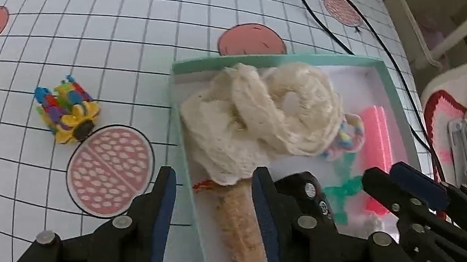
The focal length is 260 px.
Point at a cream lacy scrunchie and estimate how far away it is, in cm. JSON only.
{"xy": [249, 120], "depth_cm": 15.5}
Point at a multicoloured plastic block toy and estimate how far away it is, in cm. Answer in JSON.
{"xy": [69, 112], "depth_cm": 15.0}
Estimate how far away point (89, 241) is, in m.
0.070
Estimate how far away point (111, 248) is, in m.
0.064
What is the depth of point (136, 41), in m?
0.216
